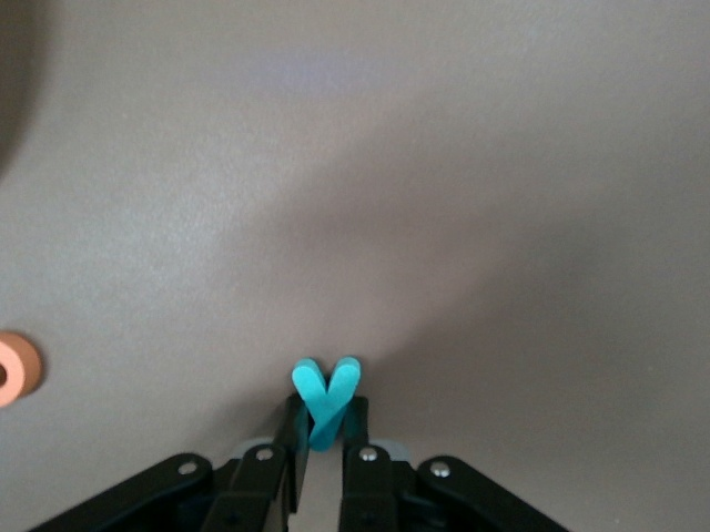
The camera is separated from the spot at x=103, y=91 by 0.14 m.
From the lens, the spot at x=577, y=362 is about 0.16 m away.
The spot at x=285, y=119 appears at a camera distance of 0.15 m.
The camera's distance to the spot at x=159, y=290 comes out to 0.15 m.
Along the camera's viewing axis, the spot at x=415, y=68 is 0.15 m out.
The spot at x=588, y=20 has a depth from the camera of 0.15 m.
